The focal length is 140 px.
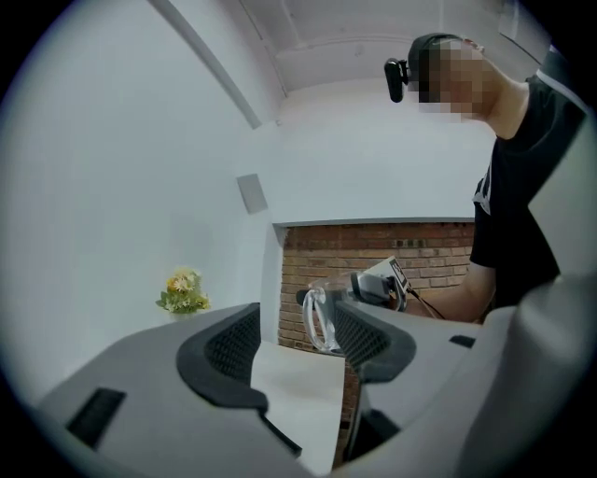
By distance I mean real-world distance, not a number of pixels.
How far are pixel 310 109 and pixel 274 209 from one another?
3.399 feet

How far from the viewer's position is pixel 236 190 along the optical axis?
2.463 ft

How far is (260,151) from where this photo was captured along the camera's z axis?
29.33 inches

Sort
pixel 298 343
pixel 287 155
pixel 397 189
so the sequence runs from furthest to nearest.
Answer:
pixel 287 155, pixel 298 343, pixel 397 189

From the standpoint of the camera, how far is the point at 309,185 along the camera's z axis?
82.4 cm

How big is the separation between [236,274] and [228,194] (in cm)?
43.7

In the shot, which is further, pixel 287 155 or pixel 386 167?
pixel 287 155

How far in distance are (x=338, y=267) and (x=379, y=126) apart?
40.65 inches

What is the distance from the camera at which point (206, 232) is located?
22.68 inches

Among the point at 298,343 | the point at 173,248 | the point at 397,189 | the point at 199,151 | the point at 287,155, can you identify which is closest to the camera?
the point at 173,248

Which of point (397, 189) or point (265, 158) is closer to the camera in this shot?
point (397, 189)

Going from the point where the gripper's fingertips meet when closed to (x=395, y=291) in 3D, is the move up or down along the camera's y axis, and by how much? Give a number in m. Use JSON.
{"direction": "down", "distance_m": 0.029}

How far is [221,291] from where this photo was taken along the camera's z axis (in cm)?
63.1

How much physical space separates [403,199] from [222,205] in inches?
37.22

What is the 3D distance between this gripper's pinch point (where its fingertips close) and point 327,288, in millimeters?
64

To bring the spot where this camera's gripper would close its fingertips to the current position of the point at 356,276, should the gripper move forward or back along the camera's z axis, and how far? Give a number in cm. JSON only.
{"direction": "forward", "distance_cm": 3.7}

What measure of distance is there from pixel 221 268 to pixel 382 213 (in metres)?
0.864

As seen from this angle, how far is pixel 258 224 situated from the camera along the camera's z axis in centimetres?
80.4

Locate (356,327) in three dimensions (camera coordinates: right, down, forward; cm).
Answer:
(3.4, 5.1, 6.9)

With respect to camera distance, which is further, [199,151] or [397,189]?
[397,189]

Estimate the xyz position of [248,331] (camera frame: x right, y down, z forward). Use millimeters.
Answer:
(-30, 58, 75)

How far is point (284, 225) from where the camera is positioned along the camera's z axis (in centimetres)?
85.9

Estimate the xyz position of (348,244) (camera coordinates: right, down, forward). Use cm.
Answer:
(29.9, 3.6, 81.0)

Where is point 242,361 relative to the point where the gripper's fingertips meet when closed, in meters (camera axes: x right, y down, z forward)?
(-0.042, 0.022, -0.044)

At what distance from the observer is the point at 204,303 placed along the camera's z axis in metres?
0.341

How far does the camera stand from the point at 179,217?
45.3 centimetres

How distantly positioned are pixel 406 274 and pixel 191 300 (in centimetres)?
95.0
